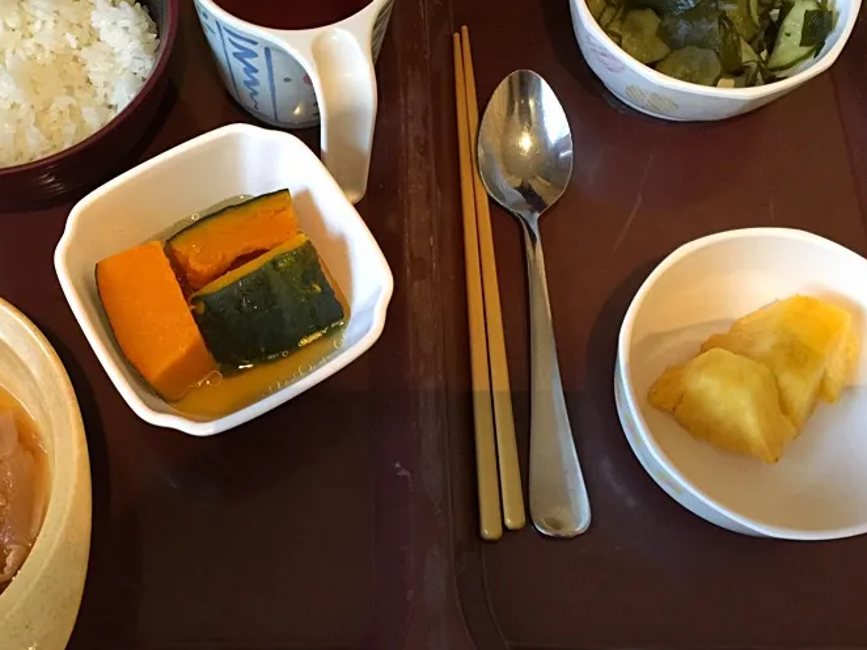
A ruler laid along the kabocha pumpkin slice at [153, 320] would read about 0.056 metres.
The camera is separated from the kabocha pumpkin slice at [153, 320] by 0.466 metres.
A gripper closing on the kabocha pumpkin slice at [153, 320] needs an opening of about 0.030 metres.
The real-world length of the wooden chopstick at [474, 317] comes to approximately 0.190 metres.
